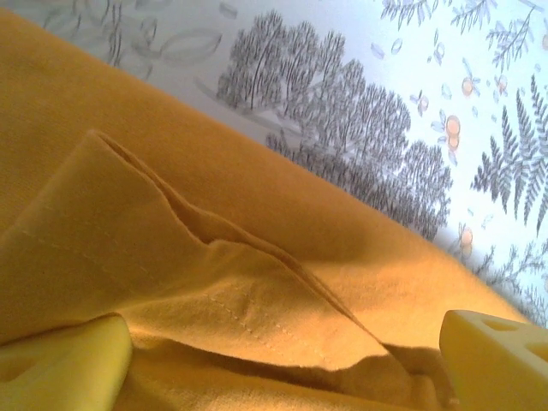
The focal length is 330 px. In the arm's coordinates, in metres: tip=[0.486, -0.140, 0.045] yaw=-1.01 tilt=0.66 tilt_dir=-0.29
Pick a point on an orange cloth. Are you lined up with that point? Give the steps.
Orange cloth: pixel (265, 291)
Going straight down, the gripper lands at: (261, 313)
Offset right in the picture: about 0.001 m
Offset up in the picture: about 0.006 m
Picture right, in the arm's axes = (cos(yaw), sin(yaw)) = (cos(-1.01), sin(-1.01)) = (0.532, -0.847)
Picture up, in the arm's axes = (-sin(yaw), cos(yaw)) = (0.847, 0.532)
Move = offset right * picture right + offset up * picture up = 0.001 * (0.532, -0.847) + 0.006 * (0.847, 0.532) = (0.006, 0.002) m
New position = tip + move = (0.486, -0.140) + (0.006, 0.002) = (0.492, -0.138) m
Length of the move = sqrt(0.006^2 + 0.002^2) = 0.006 m
Lined up (within 0.02 m)? 0.006 < 0.02, so yes
